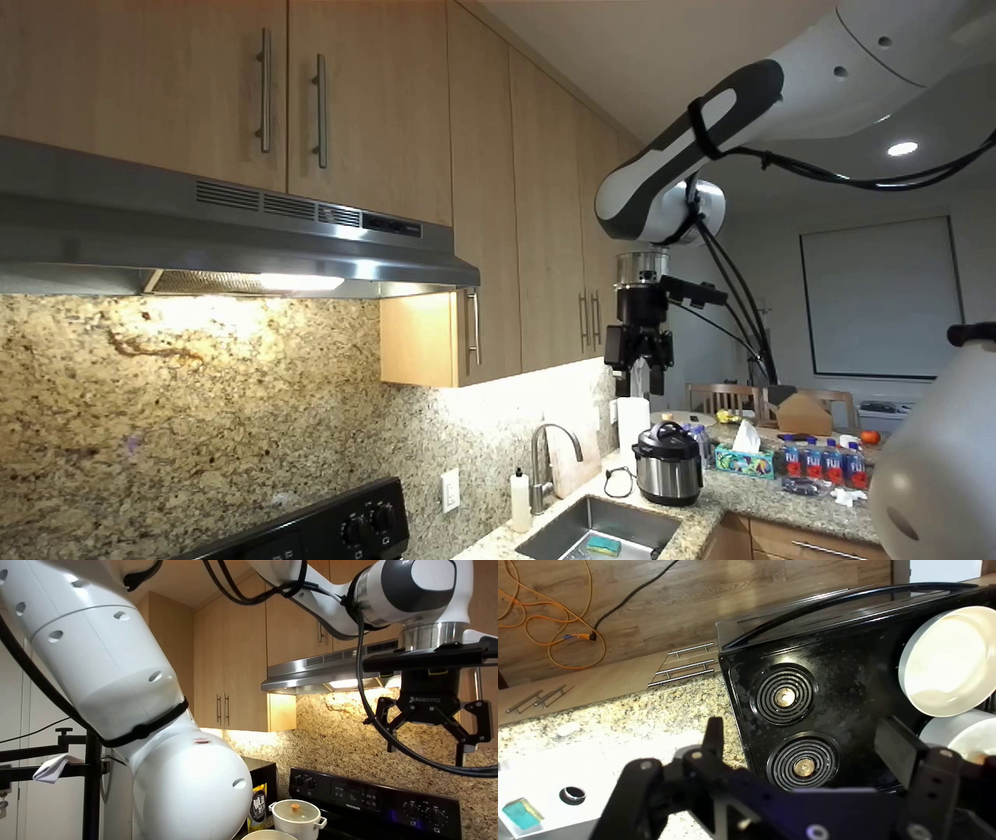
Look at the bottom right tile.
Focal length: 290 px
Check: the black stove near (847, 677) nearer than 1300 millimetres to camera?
Yes
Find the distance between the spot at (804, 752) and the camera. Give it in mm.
837 millimetres
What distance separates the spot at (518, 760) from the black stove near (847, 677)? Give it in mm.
953 millimetres
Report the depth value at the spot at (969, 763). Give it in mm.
120 millimetres
